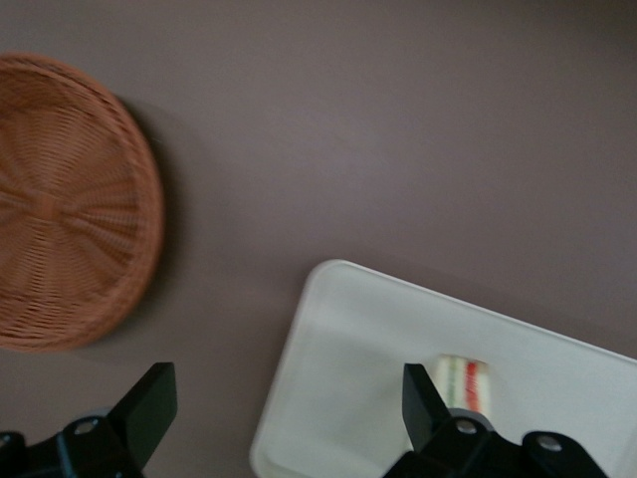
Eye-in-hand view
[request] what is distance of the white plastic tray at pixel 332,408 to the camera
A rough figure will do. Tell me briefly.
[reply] Looks like 417 millimeters.
